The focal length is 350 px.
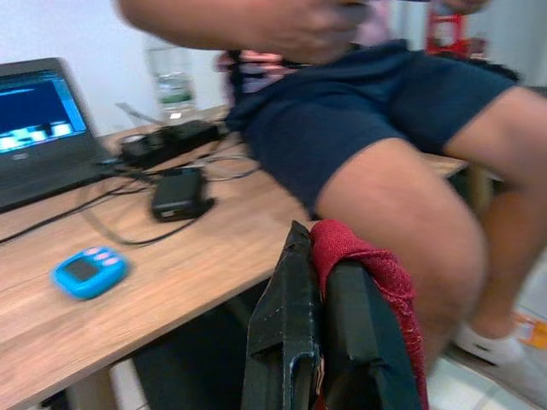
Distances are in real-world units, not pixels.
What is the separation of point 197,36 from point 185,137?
290 millimetres

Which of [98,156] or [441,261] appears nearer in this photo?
[441,261]

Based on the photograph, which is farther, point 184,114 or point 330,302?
point 184,114

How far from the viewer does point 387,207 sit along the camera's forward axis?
1.209 feet

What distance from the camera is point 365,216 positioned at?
14.85 inches

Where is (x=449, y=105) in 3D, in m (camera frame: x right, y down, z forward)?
(0.288, -0.162, 0.576)

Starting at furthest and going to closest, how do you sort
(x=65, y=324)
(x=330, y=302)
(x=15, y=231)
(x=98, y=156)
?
(x=98, y=156) → (x=15, y=231) → (x=65, y=324) → (x=330, y=302)

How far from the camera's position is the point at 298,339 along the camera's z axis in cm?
6.2

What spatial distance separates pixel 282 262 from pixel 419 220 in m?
0.313

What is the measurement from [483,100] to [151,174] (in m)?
0.573

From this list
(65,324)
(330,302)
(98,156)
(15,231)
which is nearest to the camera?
(330,302)

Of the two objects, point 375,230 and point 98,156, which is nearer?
point 375,230

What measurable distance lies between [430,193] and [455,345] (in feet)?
1.941

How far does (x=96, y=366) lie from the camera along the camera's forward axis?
0.300m

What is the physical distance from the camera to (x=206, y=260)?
389 mm

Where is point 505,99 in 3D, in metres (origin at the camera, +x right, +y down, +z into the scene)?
(0.365, -0.165, 0.553)

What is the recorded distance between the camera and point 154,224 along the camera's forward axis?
462 millimetres

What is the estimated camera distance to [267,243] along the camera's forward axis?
0.408 m

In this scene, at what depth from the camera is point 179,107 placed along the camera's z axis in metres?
0.838

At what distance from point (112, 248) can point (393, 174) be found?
340mm

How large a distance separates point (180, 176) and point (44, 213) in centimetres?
21.0

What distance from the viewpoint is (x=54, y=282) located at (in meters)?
0.381

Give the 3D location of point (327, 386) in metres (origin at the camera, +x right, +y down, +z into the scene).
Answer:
(0.009, 0.033, 0.062)
